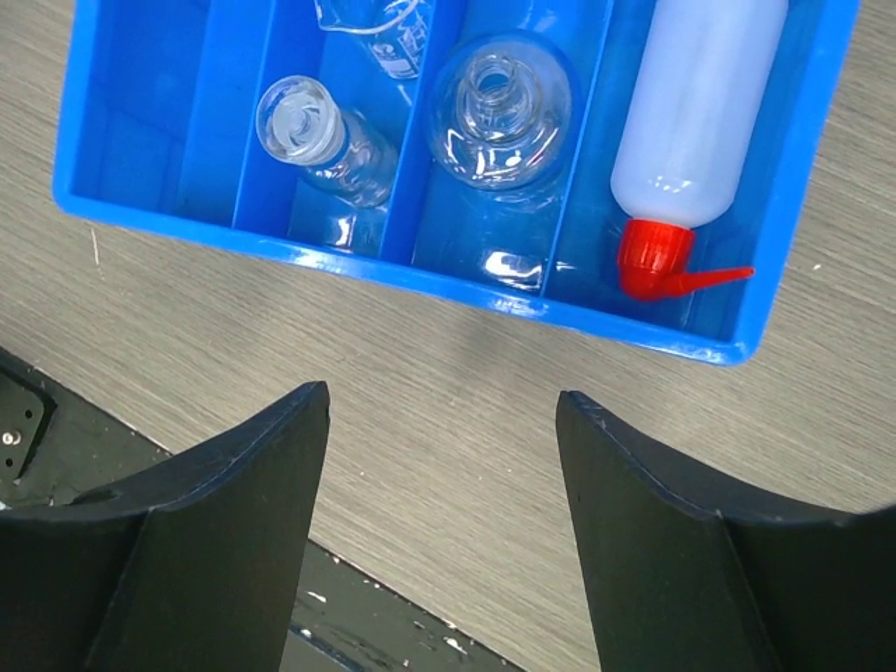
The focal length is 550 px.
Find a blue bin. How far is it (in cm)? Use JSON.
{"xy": [160, 154], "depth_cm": 33.3}
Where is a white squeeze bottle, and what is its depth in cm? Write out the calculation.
Pixel: (710, 49)
Endpoints: (621, 138), (745, 154)
Size in the image = √((745 − 621)² + (154 − 138)²) = 125 px
Real size ≈ 5.6 cm
Distance from the camera = focal length × real size ÷ size in the image = 550 × 5.6 ÷ 125 = 24.6 cm
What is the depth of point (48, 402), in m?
0.38
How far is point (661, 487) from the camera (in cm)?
8.0
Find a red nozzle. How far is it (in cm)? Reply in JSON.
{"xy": [654, 251], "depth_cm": 26.2}
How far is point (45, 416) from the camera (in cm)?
38.1
